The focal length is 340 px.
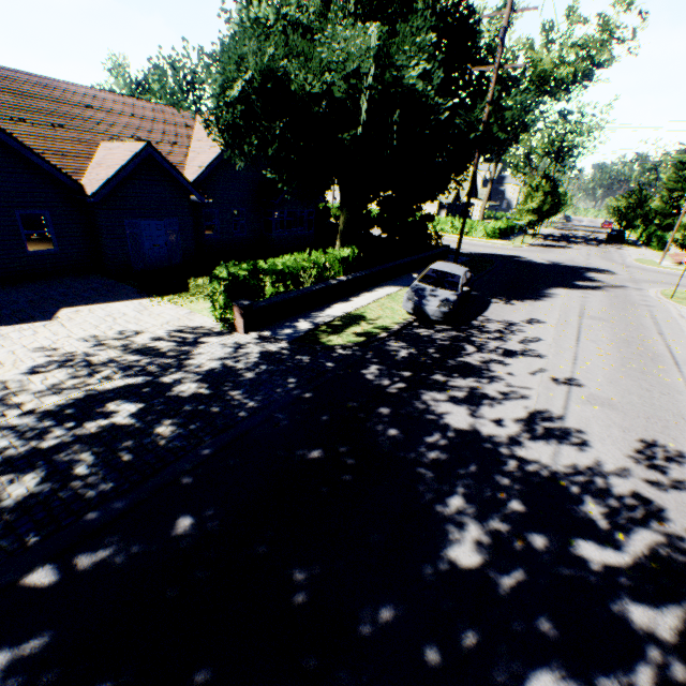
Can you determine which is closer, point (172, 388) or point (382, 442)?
point (382, 442)

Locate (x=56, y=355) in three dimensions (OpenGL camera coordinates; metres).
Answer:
(-7.08, -0.30, -8.47)

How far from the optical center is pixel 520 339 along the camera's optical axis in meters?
11.8

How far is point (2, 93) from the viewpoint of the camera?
46.2 feet

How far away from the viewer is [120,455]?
561 centimetres

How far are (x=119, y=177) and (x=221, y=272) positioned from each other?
7784mm

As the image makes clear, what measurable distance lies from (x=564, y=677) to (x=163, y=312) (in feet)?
40.6

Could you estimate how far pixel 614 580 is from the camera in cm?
441

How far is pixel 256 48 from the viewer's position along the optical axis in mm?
10969

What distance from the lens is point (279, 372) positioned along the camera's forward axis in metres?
8.44

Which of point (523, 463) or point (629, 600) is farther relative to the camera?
point (523, 463)

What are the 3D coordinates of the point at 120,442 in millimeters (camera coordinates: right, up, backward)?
(-3794, -1691, -5852)

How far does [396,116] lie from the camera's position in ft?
39.3

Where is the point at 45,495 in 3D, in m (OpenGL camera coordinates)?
(-4.19, -2.15, -4.83)

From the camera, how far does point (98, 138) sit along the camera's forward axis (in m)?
15.9

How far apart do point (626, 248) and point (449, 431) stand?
4910 centimetres

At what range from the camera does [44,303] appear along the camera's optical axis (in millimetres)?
11438

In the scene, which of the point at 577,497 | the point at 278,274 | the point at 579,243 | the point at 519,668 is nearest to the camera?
the point at 519,668

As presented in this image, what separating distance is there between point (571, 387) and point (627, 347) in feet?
15.8

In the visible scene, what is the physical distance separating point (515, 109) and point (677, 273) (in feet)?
77.8

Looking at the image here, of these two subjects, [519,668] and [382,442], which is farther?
[382,442]

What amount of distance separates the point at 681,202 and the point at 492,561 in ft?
231

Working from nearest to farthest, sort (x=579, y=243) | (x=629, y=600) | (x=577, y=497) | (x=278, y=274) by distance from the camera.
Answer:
(x=629, y=600) < (x=577, y=497) < (x=278, y=274) < (x=579, y=243)
